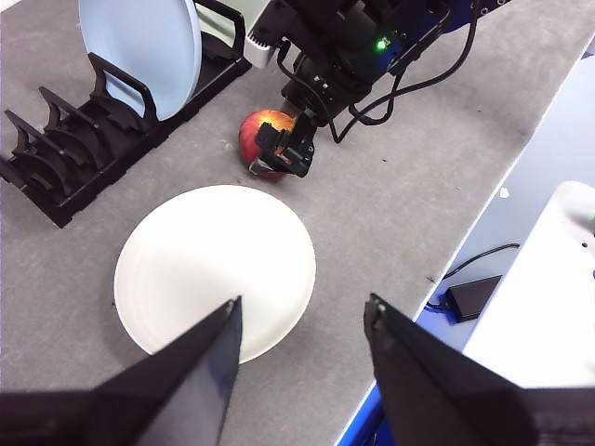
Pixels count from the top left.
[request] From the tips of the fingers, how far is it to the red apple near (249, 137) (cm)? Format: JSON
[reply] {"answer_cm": 36.4}
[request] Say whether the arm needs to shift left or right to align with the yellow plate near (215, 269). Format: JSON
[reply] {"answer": "left"}
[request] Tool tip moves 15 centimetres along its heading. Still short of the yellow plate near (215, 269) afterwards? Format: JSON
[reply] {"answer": true}
